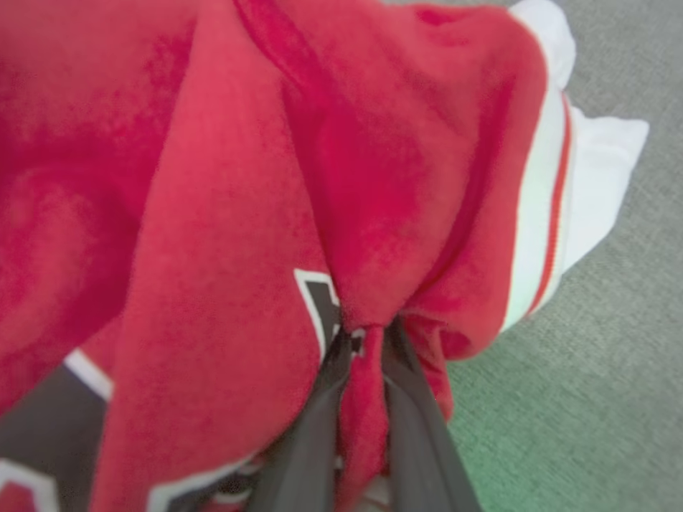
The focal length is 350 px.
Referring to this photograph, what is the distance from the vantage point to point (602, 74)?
0.456 ft

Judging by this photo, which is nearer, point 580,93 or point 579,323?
point 579,323

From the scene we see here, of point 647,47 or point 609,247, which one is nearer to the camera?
point 609,247

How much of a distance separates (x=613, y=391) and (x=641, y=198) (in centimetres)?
7.0

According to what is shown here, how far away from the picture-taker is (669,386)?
4.11 inches

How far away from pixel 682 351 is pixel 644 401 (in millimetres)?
22

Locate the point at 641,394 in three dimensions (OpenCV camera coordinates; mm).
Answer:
(96, 44, 104)

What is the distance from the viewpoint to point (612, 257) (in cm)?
11.6

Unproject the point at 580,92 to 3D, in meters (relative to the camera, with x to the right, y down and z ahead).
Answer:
(0.092, -0.063, 0.135)

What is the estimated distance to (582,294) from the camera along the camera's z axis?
0.369 ft

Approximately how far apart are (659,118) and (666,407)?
0.11 m

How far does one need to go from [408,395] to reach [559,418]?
0.226 feet

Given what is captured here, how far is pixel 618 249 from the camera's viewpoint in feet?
0.38

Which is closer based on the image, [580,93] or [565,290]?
[565,290]

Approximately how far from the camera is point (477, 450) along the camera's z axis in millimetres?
101

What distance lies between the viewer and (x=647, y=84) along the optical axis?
0.14 m

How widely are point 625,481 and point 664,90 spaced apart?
5.87 inches

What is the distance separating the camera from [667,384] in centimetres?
10.5

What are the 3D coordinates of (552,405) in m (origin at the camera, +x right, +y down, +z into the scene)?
(0.066, 0.047, 0.104)

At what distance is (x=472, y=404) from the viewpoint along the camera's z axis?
0.10m

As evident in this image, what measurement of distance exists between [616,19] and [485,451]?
0.607ft
